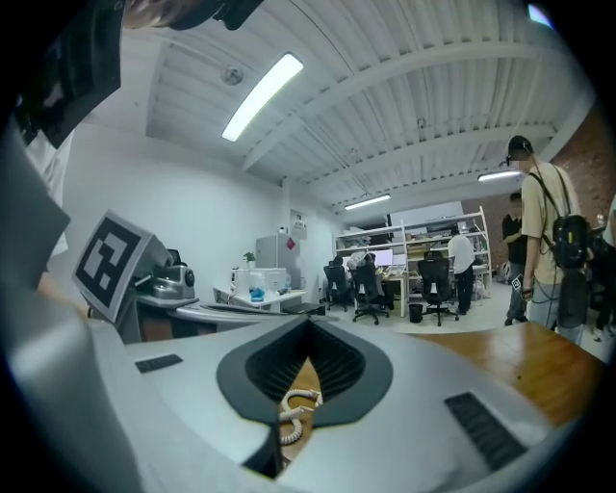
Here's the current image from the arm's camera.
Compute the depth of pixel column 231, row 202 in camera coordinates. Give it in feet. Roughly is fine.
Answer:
The depth is 7 ft.
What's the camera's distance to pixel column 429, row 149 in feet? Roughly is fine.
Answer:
Looks like 5 ft.
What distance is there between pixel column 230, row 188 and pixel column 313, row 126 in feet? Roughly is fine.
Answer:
roughly 5 ft
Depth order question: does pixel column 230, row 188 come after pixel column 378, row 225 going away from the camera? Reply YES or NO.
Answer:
NO
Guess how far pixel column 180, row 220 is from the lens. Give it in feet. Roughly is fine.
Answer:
Its depth is about 5 ft.
